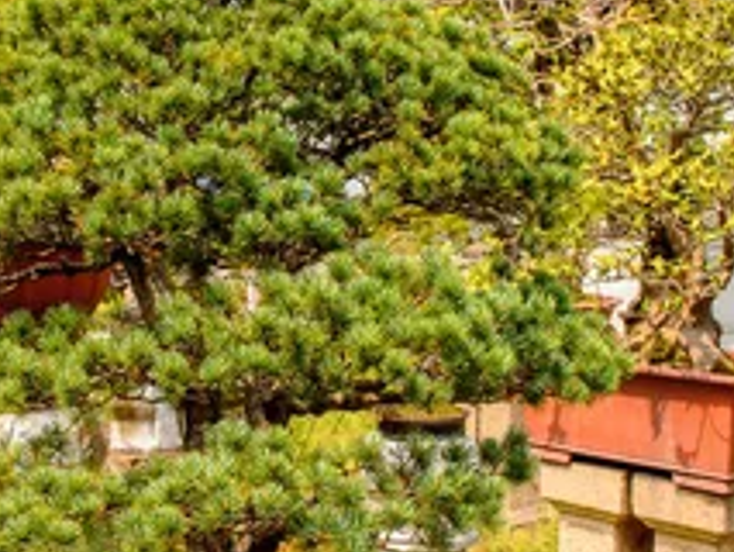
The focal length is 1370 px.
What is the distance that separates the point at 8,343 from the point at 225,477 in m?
0.57

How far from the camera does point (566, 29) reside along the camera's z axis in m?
6.82

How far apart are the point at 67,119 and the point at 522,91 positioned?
1.01 metres

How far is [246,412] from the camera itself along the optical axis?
2.64 m

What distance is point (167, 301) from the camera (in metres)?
2.58

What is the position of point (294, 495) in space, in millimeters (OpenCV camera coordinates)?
(-130, 388, 2422)

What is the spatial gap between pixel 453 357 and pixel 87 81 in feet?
2.80

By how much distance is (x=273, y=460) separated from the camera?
2.43 m

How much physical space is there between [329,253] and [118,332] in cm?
43

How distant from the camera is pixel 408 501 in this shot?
8.67 feet

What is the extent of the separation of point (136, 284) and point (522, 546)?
15.5ft

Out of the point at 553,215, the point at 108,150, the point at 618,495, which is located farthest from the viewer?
the point at 618,495

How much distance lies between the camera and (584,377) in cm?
289

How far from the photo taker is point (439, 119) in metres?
2.75

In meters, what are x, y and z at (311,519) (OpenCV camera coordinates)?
(-0.10, 0.43, 2.43)

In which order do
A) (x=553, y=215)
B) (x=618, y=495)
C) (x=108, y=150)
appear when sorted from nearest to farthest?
(x=108, y=150) → (x=553, y=215) → (x=618, y=495)

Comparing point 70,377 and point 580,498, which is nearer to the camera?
point 70,377

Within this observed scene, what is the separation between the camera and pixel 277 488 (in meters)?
2.40

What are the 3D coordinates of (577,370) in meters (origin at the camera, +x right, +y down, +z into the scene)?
(0.43, 0.20, 2.87)

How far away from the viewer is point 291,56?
257 centimetres

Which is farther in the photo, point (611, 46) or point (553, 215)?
point (611, 46)

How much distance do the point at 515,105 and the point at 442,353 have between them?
23.7 inches
